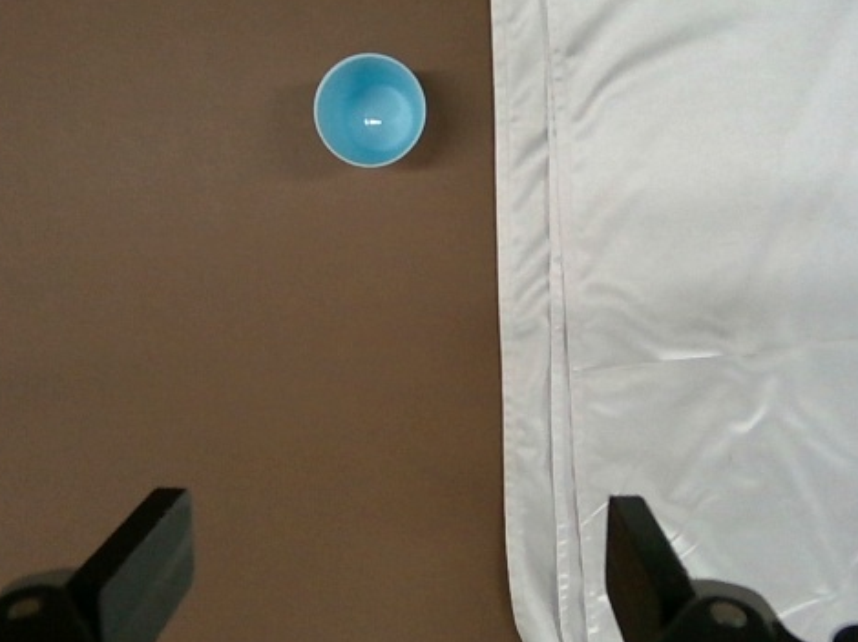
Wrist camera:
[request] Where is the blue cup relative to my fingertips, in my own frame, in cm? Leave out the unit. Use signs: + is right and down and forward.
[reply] -5.1, -15.5, 41.1
